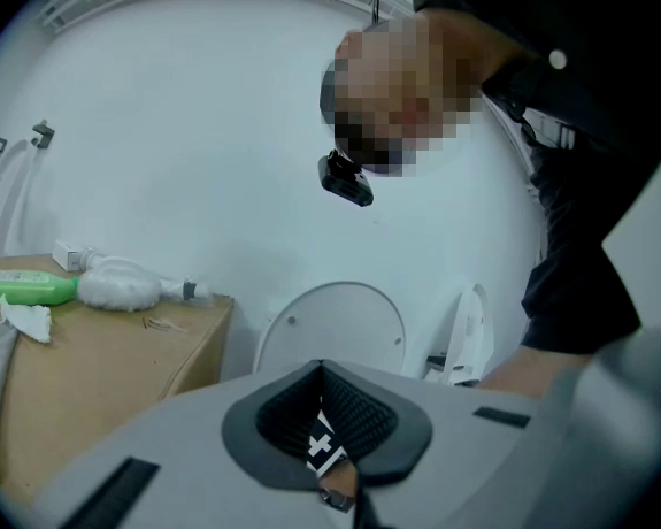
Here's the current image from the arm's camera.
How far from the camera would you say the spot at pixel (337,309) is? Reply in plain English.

The distance from the camera to the spot at pixel (337,309) is 13.8 inches.

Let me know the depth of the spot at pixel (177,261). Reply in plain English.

From where the picture was taken, the spot at pixel (177,261) is about 15.6 inches away.

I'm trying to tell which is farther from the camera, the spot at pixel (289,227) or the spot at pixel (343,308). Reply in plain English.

Depth comparison of the spot at pixel (289,227) and the spot at pixel (343,308): the farther is the spot at pixel (289,227).

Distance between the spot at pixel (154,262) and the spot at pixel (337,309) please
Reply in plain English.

Measured point to point, the spot at pixel (154,262) and the spot at pixel (337,309) are 21.3 inches apart.

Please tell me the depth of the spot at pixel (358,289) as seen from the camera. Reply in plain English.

Measured from the camera, the spot at pixel (358,289) is 14.7 inches away.

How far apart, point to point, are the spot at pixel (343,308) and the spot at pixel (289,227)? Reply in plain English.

A straight line from the spot at pixel (343,308) to the spot at pixel (289,227) would be 11.6 inches long.

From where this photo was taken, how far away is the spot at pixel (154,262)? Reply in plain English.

The scene depth at the spot at pixel (154,262) is 14.5 inches.

